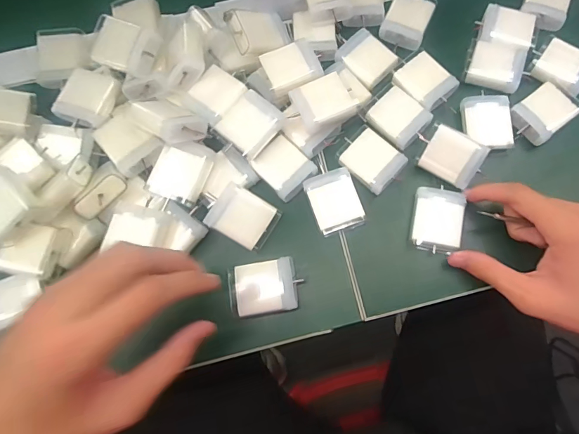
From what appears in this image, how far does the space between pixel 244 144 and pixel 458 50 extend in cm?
22.2

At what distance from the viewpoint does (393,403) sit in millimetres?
513

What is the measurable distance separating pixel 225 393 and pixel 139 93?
42.5cm

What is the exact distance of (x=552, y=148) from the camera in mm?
342

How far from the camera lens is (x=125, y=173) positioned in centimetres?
35.6

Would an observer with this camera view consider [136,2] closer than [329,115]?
No

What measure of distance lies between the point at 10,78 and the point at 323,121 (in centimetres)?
33.5

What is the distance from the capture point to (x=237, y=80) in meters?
0.356

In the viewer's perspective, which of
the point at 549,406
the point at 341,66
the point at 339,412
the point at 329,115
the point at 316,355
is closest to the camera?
the point at 329,115

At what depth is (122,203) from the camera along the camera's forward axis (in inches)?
13.72

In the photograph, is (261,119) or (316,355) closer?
(261,119)

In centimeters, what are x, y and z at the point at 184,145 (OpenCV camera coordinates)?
(-8.5, -6.0, 34.2)

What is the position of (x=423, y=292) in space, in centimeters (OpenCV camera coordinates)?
(11.4, 6.4, 33.4)

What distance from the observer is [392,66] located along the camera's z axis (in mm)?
363

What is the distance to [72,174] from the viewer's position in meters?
0.345

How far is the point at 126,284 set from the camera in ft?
0.768

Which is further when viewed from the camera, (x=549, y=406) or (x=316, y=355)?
(x=316, y=355)

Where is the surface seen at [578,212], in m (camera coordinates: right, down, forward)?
(0.205, -0.003, 0.265)

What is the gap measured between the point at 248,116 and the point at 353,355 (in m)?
0.846

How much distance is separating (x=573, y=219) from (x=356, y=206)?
162 millimetres

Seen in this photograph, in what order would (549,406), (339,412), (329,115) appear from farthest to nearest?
(339,412)
(549,406)
(329,115)

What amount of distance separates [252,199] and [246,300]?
81 mm

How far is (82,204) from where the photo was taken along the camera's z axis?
1.121ft
